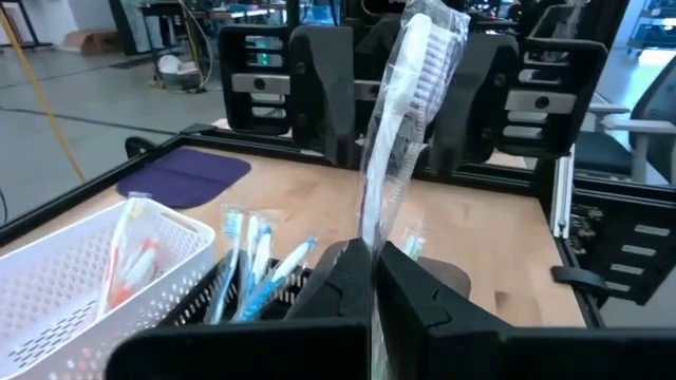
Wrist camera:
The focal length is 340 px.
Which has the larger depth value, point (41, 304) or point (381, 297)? point (41, 304)
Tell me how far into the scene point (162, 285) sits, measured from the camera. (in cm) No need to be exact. 30 cm
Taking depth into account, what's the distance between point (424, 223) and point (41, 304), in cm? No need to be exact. 47 cm
